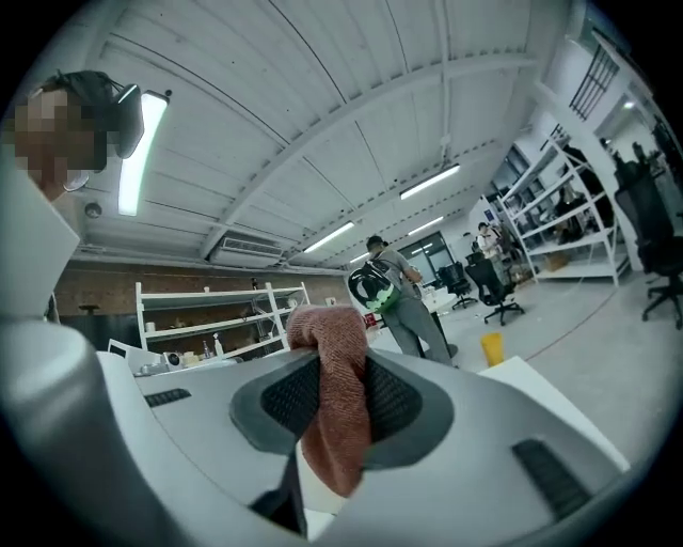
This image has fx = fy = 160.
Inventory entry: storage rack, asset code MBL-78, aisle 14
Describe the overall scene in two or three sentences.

This is a wide fisheye view of a bright indoor workspace with a pale ribbed ceiling, long strip lights and a grey floor. White shelves and dark office chairs are spread around the room, and a few people are present. In the foreground, a pale gripper holds a reddish-brown cloth.

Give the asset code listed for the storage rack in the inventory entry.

The asset code listed for the storage rack is MBL-78.

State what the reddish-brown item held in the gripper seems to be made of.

It seems to be made of a soft, textured fabric like terry cloth.

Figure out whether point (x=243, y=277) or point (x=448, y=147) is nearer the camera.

point (x=448, y=147)

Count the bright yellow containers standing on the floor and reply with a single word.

One

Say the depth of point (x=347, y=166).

2.09 m

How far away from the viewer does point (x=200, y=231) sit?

2.13 m

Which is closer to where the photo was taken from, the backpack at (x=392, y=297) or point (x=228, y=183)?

the backpack at (x=392, y=297)

